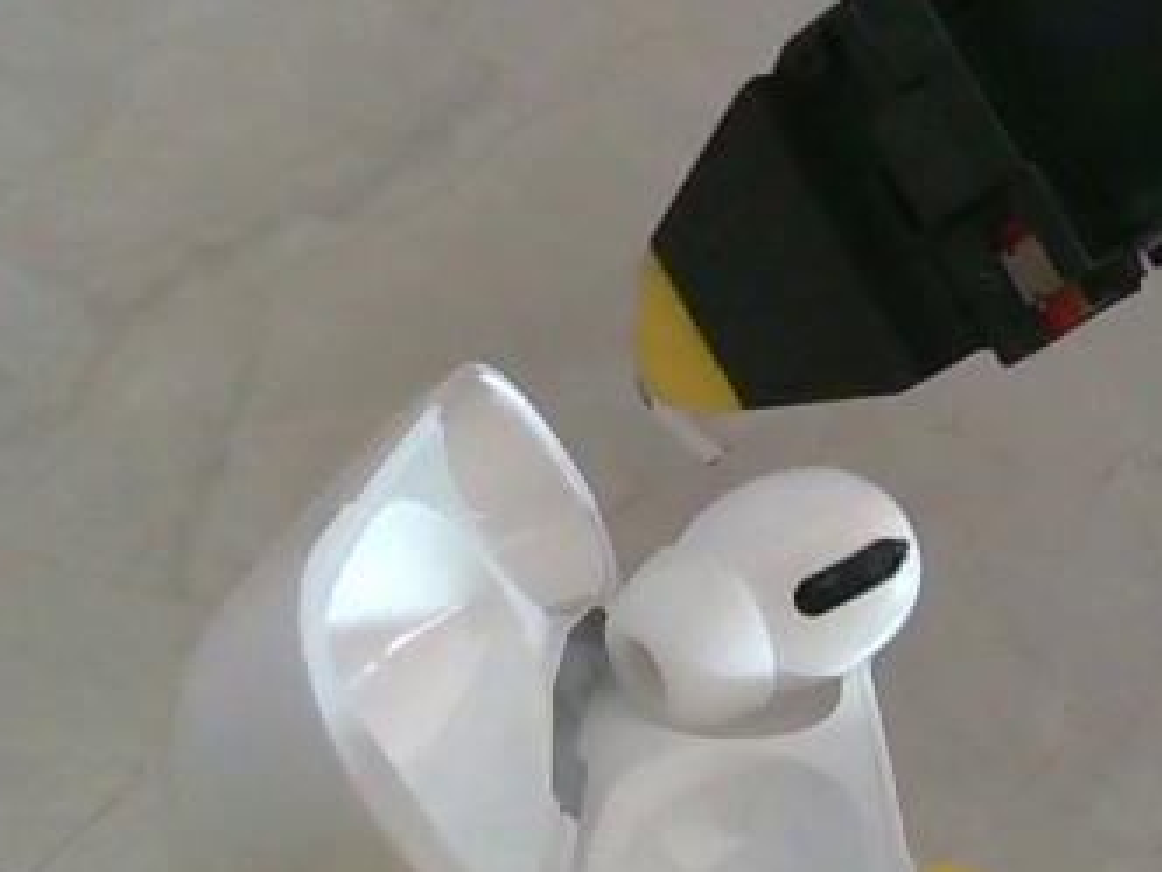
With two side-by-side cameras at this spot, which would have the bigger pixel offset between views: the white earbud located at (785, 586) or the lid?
the lid
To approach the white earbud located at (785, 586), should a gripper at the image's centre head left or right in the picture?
right
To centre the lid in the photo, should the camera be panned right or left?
left
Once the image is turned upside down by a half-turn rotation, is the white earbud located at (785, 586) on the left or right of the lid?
left
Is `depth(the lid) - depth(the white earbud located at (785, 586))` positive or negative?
negative
